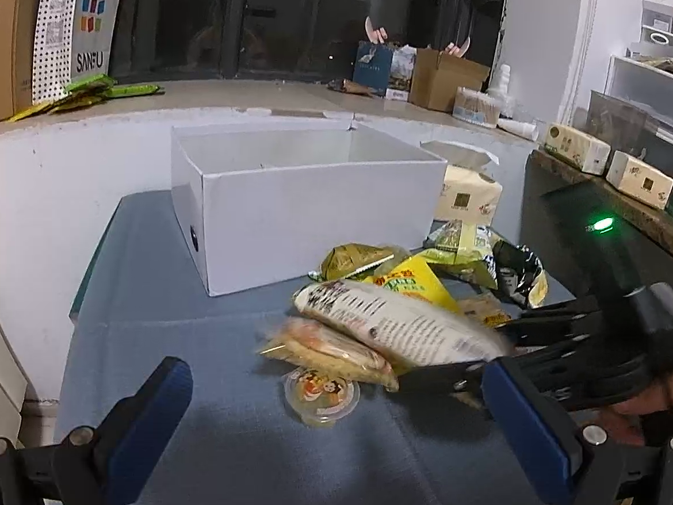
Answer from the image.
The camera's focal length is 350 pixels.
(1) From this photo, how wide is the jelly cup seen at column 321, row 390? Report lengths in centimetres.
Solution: Roughly 4.6 cm
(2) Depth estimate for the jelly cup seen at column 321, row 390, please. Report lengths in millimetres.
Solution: Roughly 214 mm
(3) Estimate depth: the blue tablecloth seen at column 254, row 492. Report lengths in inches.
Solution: Roughly 6.9 in
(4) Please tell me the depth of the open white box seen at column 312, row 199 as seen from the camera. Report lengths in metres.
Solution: Roughly 0.324 m
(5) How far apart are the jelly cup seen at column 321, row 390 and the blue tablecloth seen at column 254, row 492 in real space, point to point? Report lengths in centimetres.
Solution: Roughly 7.9 cm
